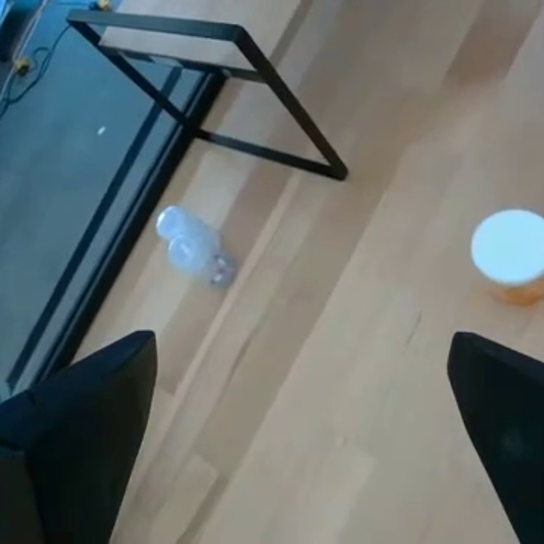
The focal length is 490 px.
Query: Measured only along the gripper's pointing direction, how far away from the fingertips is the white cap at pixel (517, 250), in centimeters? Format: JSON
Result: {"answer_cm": 17.4}
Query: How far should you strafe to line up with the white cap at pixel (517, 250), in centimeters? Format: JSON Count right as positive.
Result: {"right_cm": 14.0}
